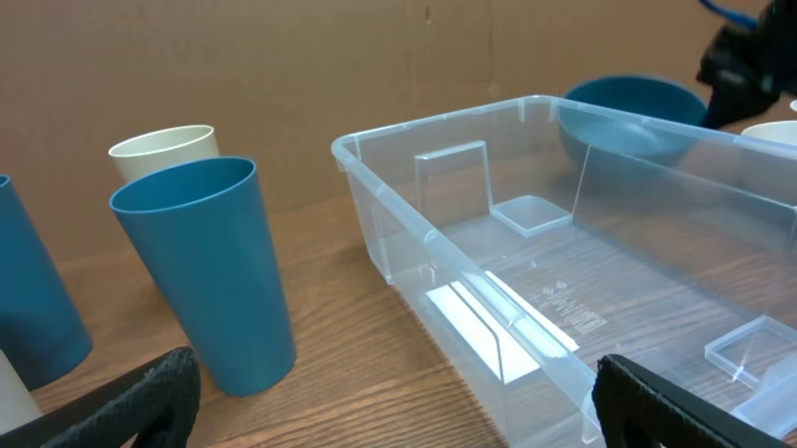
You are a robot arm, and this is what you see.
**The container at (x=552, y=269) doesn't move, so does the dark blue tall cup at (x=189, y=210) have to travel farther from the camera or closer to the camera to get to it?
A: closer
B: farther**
B

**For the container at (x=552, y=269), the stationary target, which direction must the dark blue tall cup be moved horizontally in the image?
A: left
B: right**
B

